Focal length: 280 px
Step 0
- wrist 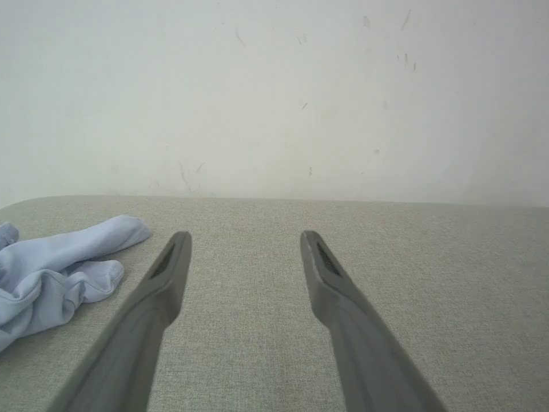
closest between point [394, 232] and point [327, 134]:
point [394, 232]
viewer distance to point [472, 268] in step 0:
32.6 cm
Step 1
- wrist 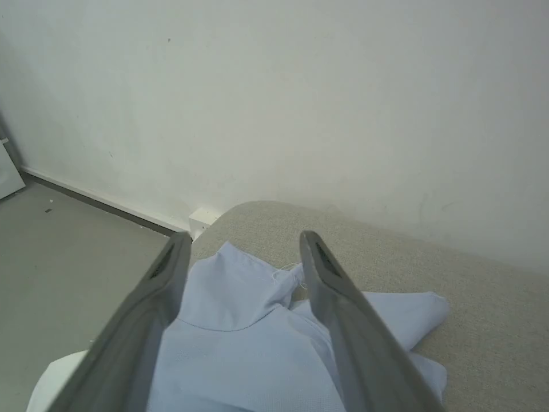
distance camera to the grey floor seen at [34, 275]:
77.5 cm
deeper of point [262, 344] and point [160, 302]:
point [262, 344]
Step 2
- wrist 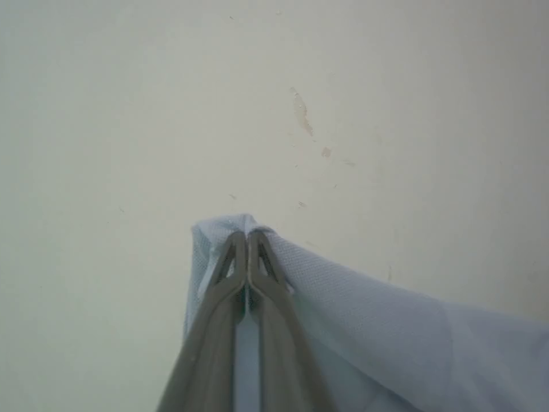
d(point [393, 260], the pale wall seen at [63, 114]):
65.5 cm
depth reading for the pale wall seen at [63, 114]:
48.3 cm
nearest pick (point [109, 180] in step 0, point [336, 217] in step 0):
point [336, 217] in step 0
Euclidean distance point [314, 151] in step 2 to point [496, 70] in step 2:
39.0 cm
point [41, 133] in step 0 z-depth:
50.9 cm
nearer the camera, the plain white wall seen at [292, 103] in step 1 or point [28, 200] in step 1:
the plain white wall seen at [292, 103] in step 1
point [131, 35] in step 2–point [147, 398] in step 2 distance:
66.7 cm
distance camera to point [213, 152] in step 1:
64.1 cm
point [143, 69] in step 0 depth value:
46.4 cm
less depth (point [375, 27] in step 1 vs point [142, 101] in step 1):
point [375, 27] in step 1
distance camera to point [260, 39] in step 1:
45.6 cm
